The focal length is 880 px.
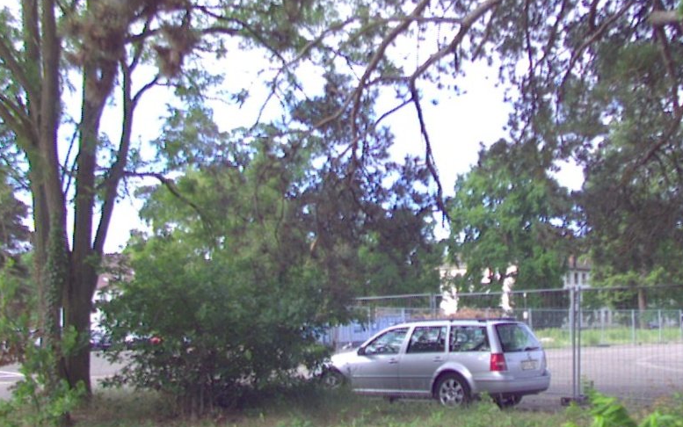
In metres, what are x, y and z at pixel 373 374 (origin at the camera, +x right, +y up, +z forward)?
(0.52, -2.60, 14.35)

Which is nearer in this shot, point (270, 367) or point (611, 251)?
point (270, 367)

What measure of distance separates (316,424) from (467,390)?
2.90 metres

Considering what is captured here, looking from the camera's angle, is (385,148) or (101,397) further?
(101,397)

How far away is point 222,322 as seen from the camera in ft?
35.5

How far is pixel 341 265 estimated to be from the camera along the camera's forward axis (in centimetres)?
1160

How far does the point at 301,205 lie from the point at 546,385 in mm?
4884

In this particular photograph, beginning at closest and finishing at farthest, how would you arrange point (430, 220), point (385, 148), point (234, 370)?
point (385, 148) → point (234, 370) → point (430, 220)

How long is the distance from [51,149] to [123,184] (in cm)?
321

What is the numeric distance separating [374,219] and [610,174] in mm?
5155

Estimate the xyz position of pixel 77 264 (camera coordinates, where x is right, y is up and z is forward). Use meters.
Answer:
(-3.63, -0.70, 12.14)

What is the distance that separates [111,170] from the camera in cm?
1372

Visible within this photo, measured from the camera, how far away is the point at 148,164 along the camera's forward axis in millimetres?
15068

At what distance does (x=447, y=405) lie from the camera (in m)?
12.4

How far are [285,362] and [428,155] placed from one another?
3.23 metres

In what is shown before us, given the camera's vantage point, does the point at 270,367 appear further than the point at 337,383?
No

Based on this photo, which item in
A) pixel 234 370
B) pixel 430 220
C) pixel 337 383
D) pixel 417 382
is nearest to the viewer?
pixel 234 370

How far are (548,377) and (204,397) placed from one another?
18.0 feet

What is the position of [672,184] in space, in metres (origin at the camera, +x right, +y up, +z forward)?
(5.32, 0.44, 14.13)

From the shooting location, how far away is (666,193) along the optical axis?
46.5 feet

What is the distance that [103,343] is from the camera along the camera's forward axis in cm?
1093

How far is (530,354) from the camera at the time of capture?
44.3 feet

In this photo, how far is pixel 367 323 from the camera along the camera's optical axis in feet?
44.0
